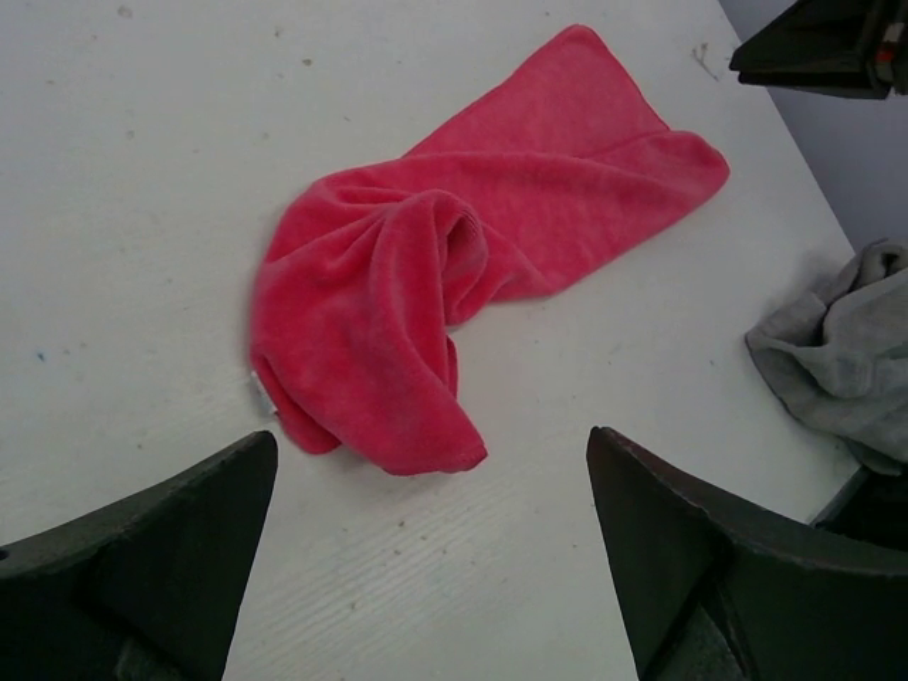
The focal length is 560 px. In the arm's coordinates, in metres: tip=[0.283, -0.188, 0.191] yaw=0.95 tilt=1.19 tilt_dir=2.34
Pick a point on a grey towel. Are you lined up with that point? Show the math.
Grey towel: pixel (830, 353)
Going straight down, the gripper lands at: (310, 478)
Gap right in the picture ≈ 0.405 m
Gap up in the picture ≈ 0.108 m
Picture right, in the arm's axes = (cos(yaw), sin(yaw)) = (cos(0.95), sin(0.95)) = (0.582, 0.813)
Picture up, in the arm's axes = (-sin(yaw), cos(yaw)) = (-0.813, 0.582)
Move = gap right × picture right + gap up × picture up = 0.405 × (0.582, 0.813) + 0.108 × (-0.813, 0.582) = (0.148, 0.392) m
New position = tip + move = (0.283, -0.188) + (0.148, 0.392) = (0.431, 0.204) m
Length of the move = √(0.148² + 0.392²) = 0.419 m
Lined up (within 0.02 m)? 0.419 ≥ 0.02, so no
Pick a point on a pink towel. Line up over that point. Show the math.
Pink towel: pixel (559, 170)
Going straight down, the gripper lands at: (310, 478)
Gap right in the picture ≈ 0.171 m
Gap up in the picture ≈ 0.240 m
Picture right, in the arm's axes = (cos(yaw), sin(yaw)) = (cos(0.95), sin(0.95)) = (0.582, 0.813)
Picture up, in the arm's axes = (-sin(yaw), cos(yaw)) = (-0.813, 0.582)
Move = gap right × picture right + gap up × picture up = 0.171 × (0.582, 0.813) + 0.240 × (-0.813, 0.582) = (-0.096, 0.279) m
New position = tip + move = (0.283, -0.188) + (-0.096, 0.279) = (0.187, 0.091) m
Length of the move = √((-0.096)² + 0.279²) = 0.295 m
Lined up to begin with (within 0.02 m)? 0.295 ≥ 0.02, so no
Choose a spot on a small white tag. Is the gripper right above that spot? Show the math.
Small white tag: pixel (263, 400)
Going straight down, the gripper lands at: (310, 478)
Gap right in the picture ≈ -0.029 m
Gap up in the picture ≈ 0.041 m
Picture right, in the arm's axes = (cos(yaw), sin(yaw)) = (cos(0.95), sin(0.95)) = (0.582, 0.813)
Picture up, in the arm's axes = (-sin(yaw), cos(yaw)) = (-0.813, 0.582)
Move = gap right × picture right + gap up × picture up = -0.029 × (0.582, 0.813) + 0.041 × (-0.813, 0.582) = (-0.050, 0.000) m
New position = tip + move = (0.283, -0.188) + (-0.050, 0.000) = (0.233, -0.188) m
Length of the move = √((-0.050)² + 0.000²) = 0.050 m
Lined up (within 0.02 m)? 0.050 ≥ 0.02, so no
